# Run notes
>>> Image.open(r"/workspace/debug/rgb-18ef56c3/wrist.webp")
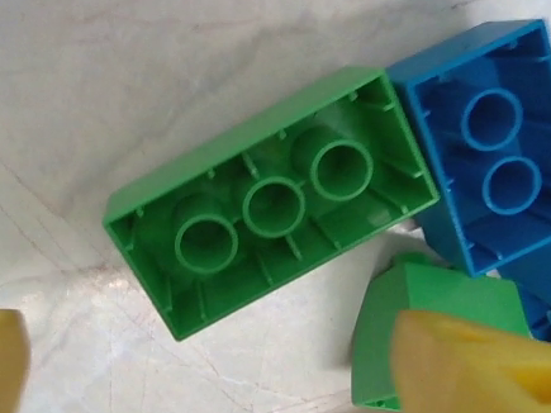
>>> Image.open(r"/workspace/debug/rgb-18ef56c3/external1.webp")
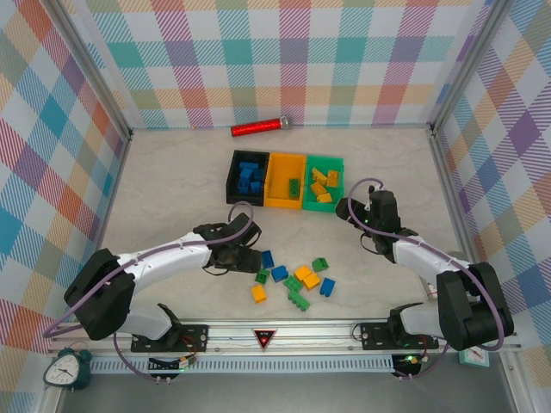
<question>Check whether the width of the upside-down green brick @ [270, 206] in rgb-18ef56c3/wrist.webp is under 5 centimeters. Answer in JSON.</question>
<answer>{"result": true}</answer>
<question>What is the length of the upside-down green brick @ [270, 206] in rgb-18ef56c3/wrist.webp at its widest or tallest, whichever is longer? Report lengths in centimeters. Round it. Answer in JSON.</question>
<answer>{"result_cm": 6}</answer>
